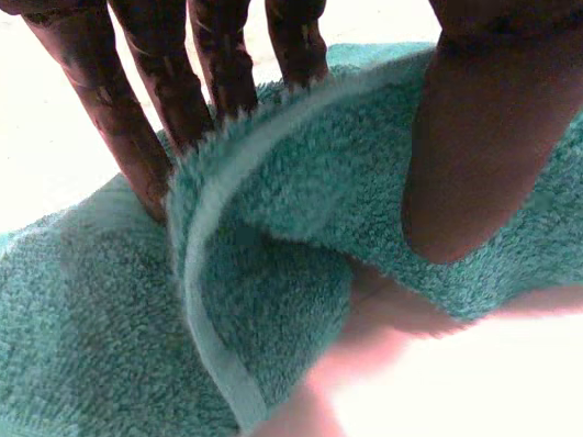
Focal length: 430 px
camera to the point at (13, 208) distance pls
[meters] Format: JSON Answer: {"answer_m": 0.438}
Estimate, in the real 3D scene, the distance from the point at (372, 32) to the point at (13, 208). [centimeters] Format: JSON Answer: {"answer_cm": 58.9}
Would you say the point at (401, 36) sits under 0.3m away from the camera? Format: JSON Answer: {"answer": false}
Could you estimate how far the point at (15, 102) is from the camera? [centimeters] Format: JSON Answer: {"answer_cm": 54.1}
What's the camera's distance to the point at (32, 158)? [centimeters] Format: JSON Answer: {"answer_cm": 53.9}
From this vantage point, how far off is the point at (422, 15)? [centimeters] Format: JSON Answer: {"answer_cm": 75.6}
